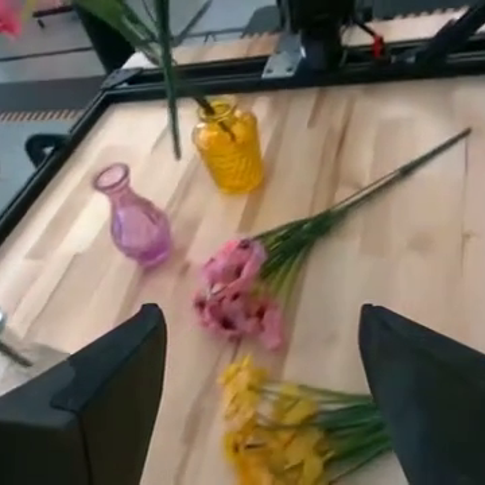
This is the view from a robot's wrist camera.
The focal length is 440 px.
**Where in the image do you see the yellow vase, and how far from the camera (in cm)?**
(228,140), 46.7 cm

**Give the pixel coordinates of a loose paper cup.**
I can't find the loose paper cup in this picture.

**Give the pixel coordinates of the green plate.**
This photo doesn't show any green plate.

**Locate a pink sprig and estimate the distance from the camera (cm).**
(241,288), 34.7 cm

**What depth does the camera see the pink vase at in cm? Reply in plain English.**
Depth: 43.2 cm.

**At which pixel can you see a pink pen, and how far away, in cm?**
I can't find the pink pen in this picture.

